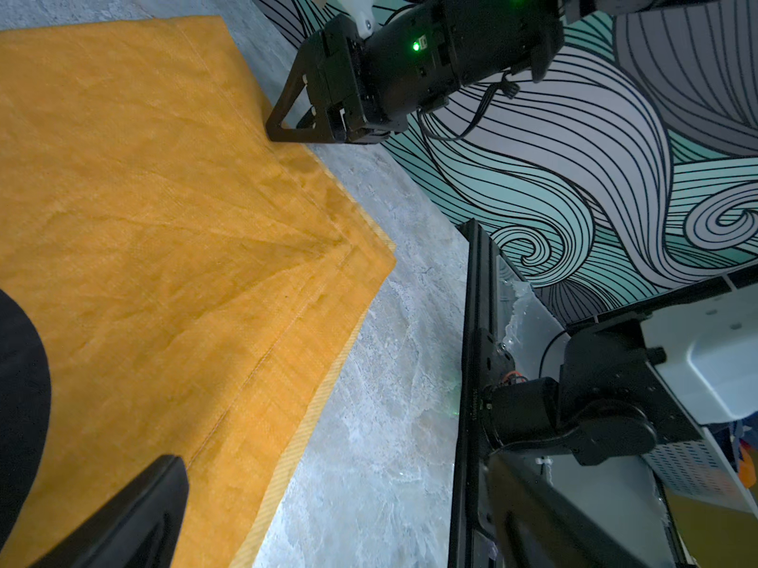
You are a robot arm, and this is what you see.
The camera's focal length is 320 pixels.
Question: Left or right: which way must the jaws travel to line up with the yellow fabric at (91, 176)?
Answer: left

Question: Up or down from the gripper's aim in the wrist cam: how far to the yellow fabric? Roughly is fine.
Answer: 6cm up

Question: The yellow fabric — how far ahead of the fingertips along the approach axis? Roughly is fine.
Answer: 13cm

